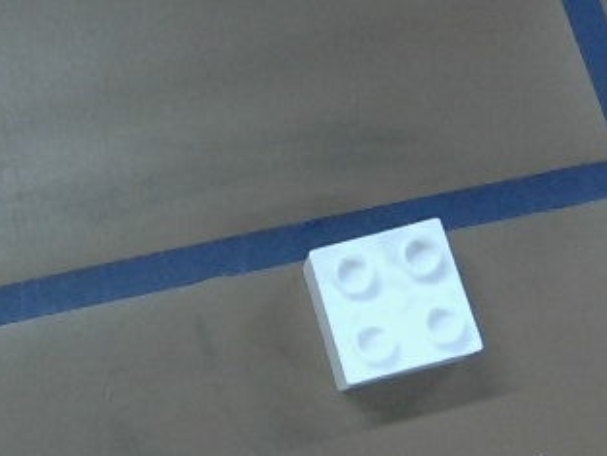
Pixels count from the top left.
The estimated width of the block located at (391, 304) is 3 centimetres.
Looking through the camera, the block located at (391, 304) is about 20 centimetres away.
